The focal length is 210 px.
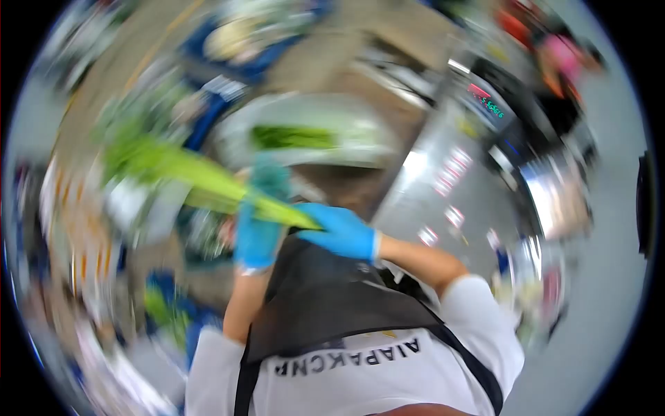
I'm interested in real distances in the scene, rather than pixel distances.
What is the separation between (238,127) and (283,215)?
321mm

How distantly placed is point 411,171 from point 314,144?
352 millimetres

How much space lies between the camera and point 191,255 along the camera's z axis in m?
1.27

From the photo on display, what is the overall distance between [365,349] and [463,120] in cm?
81.2

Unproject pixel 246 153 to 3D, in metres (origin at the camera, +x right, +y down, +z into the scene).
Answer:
(-0.203, -0.131, 0.491)

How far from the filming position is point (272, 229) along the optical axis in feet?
1.05

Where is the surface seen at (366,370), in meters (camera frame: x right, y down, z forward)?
(0.039, 0.168, 0.168)

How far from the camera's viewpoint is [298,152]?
701 mm

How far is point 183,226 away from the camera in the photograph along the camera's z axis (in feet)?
4.03

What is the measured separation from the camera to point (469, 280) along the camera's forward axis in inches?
11.39

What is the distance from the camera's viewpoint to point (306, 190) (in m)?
1.01

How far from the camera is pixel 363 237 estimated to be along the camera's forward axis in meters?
0.31

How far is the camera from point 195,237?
122.7cm

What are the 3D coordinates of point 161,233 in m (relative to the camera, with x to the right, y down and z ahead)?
(-1.307, 0.218, 1.283)

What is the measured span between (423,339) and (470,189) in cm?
65.5

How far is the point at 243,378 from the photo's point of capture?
6.36 inches

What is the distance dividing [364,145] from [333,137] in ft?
0.35
